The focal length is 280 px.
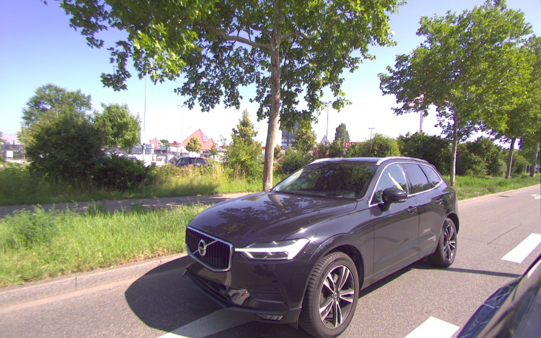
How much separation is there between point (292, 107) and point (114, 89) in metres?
5.83

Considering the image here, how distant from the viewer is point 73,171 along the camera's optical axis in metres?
11.3

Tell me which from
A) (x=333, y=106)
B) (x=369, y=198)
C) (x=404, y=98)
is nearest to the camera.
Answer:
(x=369, y=198)

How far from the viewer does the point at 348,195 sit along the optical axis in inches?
174

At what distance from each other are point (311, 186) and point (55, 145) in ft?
37.1

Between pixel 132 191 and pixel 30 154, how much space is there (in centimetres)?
419

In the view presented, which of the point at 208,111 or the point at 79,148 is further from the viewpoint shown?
the point at 79,148

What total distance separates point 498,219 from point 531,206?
193 inches

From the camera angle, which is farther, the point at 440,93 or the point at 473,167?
the point at 473,167

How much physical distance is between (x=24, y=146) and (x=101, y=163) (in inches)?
106

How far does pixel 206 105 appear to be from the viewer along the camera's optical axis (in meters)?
10.5

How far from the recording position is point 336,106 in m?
9.69

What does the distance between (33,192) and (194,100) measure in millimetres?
7029

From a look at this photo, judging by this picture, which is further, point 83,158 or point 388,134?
point 388,134

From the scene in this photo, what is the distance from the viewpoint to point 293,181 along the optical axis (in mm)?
4420

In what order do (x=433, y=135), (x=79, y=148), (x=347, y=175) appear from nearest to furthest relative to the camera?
(x=347, y=175)
(x=79, y=148)
(x=433, y=135)

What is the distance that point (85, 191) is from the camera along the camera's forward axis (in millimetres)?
10693

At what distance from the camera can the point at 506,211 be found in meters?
9.74

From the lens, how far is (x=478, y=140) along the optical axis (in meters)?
47.0

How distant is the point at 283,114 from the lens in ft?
32.7

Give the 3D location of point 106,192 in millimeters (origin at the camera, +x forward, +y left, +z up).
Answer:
(11379, 6535, -1045)

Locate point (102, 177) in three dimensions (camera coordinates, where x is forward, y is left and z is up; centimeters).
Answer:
(1185, 695, -47)

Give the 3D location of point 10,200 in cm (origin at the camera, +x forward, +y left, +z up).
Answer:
(921, 845, -109)
